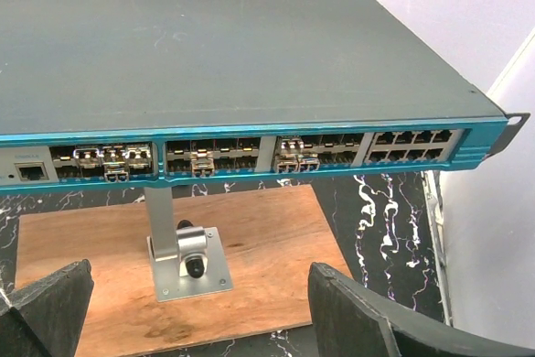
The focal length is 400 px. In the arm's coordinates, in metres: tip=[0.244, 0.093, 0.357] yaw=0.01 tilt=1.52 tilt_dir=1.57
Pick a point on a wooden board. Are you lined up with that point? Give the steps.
Wooden board: pixel (269, 221)
Spot straight below the gripper: (195, 284)
Gap right in the picture ≈ 0.116 m
Gap up in the picture ≈ 0.279 m
Picture right, in the arm's axes = (cos(yaw), sin(yaw)) = (cos(0.01), sin(0.01)) = (1.000, 0.010)
Picture up, in the arm's axes = (-sin(yaw), cos(yaw)) = (-0.010, 1.000)
Move = gap right * picture right + gap up * picture up = 0.116 * (1.000, 0.010) + 0.279 * (-0.010, 1.000) = (0.113, 0.280) m
Goal = tip + move = (0.244, 0.093) + (0.113, 0.280) = (0.357, 0.373) m
Length of the move = sqrt(0.113^2 + 0.280^2) = 0.302 m
Lined up (within 0.02 m)? 0.302 >= 0.02, so no
